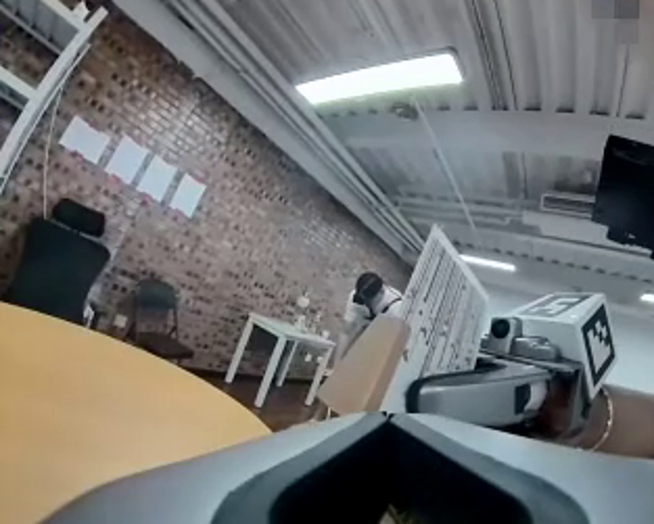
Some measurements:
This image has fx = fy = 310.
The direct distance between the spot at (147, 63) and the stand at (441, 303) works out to 2.9m.
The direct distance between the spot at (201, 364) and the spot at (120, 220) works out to 1.5m.
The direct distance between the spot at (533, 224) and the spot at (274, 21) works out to 3.3m.
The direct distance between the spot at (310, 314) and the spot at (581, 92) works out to 3.6m.
